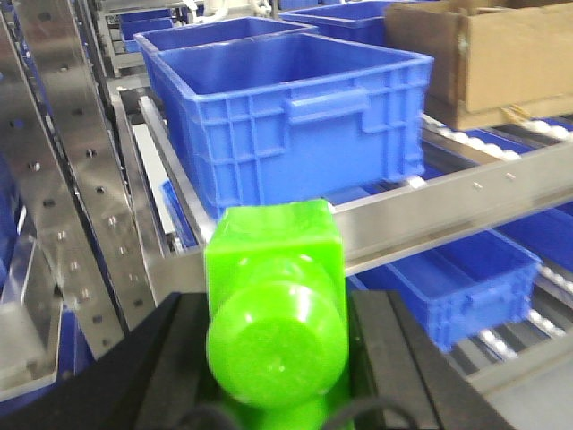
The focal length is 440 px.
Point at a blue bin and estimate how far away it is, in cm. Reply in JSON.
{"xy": [295, 116], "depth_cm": 52.4}
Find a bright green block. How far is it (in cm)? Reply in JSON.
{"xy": [277, 339], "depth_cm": 8.8}
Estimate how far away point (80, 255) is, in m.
0.577
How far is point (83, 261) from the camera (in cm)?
58.3
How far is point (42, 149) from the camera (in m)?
0.500
